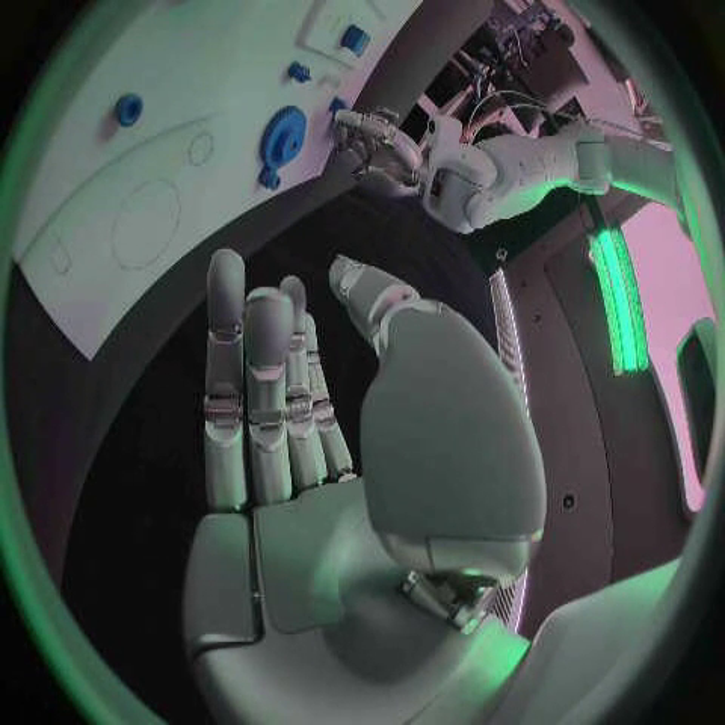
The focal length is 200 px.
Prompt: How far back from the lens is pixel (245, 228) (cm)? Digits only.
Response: 23.5

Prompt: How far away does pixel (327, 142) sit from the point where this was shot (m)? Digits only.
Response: 0.245

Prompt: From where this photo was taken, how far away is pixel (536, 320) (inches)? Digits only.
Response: 48.4

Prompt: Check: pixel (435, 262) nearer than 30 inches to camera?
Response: no

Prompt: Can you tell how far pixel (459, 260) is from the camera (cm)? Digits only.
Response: 144.8

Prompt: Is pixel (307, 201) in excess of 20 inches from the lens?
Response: no

